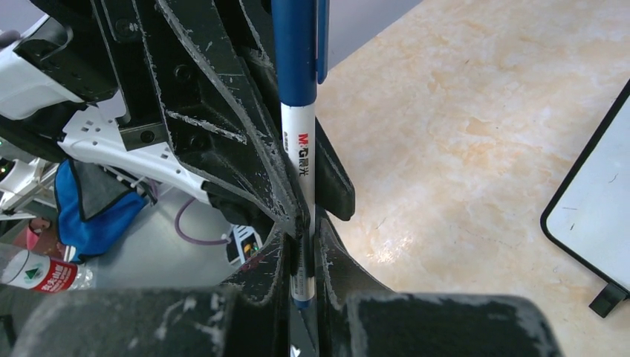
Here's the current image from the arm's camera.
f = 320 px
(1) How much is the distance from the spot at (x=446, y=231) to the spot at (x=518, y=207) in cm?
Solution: 8.3 centimeters
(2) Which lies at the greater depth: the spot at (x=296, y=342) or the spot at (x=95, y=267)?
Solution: the spot at (x=95, y=267)
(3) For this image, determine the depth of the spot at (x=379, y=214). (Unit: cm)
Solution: 44.4 centimeters
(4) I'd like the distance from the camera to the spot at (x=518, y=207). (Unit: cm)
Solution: 36.3 centimeters
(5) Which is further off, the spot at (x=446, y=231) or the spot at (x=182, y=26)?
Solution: the spot at (x=446, y=231)
